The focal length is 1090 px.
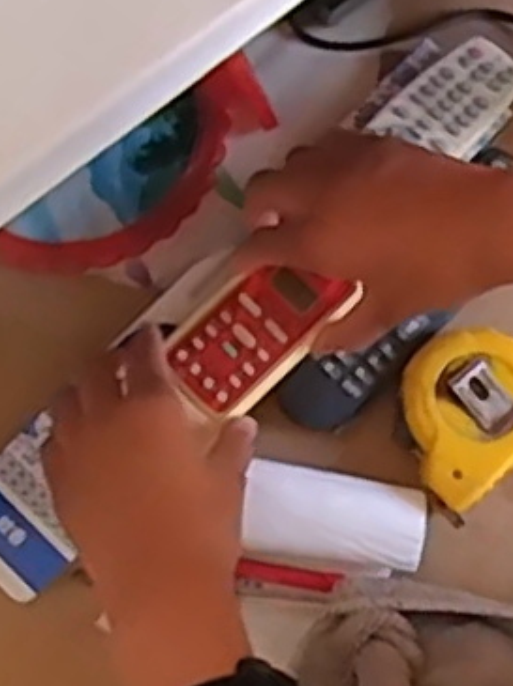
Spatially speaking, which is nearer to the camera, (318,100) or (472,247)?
(472,247)

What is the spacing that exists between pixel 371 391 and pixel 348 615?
0.385 ft

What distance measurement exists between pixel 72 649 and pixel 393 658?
0.16 meters

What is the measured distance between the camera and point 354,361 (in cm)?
56.2

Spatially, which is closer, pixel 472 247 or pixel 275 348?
pixel 472 247

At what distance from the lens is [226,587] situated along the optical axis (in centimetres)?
44.0

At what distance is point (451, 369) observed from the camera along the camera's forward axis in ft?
1.81

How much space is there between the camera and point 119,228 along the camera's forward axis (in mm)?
600

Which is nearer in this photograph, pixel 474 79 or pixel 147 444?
pixel 147 444

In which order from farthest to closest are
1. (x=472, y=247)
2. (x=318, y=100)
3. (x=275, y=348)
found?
(x=318, y=100), (x=275, y=348), (x=472, y=247)

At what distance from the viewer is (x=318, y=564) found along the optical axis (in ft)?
1.80

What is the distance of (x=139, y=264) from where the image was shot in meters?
0.60

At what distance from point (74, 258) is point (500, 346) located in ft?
0.77

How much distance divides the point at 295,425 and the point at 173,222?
0.13m

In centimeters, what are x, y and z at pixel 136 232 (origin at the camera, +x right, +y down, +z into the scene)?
(-6.5, -6.1, 60.0)

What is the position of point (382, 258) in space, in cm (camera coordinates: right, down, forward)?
(5.6, -3.8, 48.2)

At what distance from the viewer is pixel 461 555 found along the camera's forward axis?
557 millimetres

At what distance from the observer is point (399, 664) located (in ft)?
1.62

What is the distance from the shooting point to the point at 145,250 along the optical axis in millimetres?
600

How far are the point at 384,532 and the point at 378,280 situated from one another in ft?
0.43

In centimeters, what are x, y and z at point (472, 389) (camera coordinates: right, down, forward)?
(10.9, 2.4, 54.2)

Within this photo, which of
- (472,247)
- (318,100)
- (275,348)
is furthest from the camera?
(318,100)

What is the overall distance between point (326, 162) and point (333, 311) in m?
0.08
